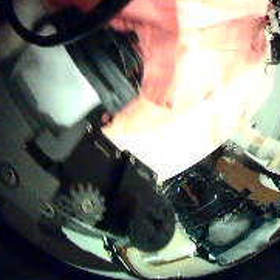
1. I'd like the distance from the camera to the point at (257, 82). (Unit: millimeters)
Its depth is about 282 mm.
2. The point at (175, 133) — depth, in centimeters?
That's 27.4 cm.
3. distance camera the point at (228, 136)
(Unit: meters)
Close to 0.399 m.
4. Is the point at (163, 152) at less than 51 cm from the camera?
yes
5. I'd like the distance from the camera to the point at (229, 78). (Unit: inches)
I'd estimate 8.6 in.
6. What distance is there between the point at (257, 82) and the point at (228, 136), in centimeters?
Looks like 23.5 cm.
